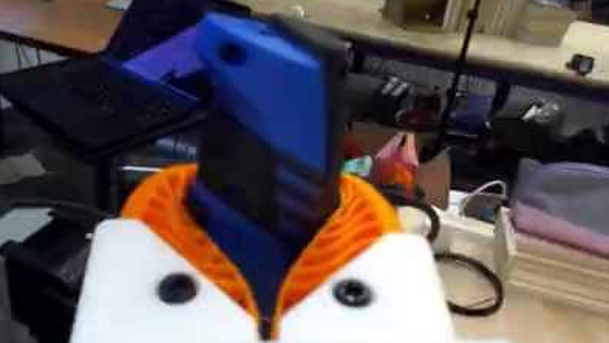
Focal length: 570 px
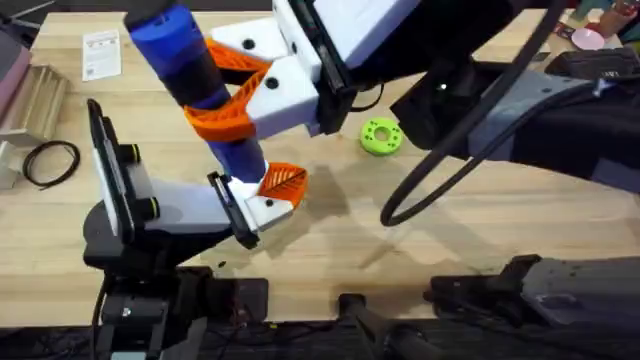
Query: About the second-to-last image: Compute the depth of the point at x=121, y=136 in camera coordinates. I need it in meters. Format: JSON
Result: {"answer_m": 0.842}
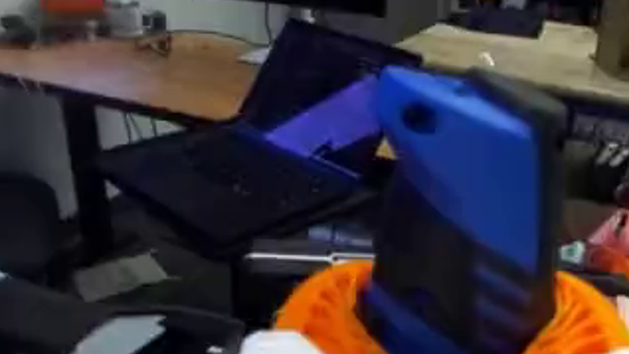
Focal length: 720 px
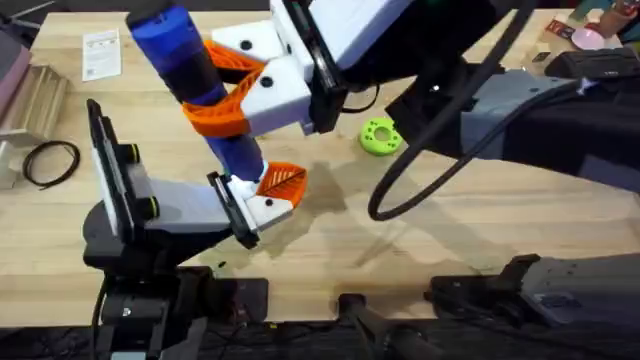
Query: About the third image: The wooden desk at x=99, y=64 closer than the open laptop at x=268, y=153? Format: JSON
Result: {"answer": false}
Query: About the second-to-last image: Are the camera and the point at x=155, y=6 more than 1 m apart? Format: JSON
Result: {"answer": true}
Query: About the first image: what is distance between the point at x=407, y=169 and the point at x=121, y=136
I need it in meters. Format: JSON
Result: {"answer_m": 0.467}
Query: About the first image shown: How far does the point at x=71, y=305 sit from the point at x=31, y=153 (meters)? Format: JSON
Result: {"answer_m": 2.080}
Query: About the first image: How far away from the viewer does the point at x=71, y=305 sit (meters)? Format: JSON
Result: {"answer_m": 0.332}
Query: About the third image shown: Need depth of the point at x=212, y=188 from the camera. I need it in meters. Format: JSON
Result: {"answer_m": 0.969}
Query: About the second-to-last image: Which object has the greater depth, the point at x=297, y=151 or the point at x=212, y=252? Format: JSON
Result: {"answer": "point at x=297, y=151"}
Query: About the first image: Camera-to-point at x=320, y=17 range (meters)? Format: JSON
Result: {"answer_m": 2.045}
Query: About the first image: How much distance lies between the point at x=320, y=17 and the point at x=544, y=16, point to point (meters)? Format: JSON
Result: {"answer_m": 0.804}
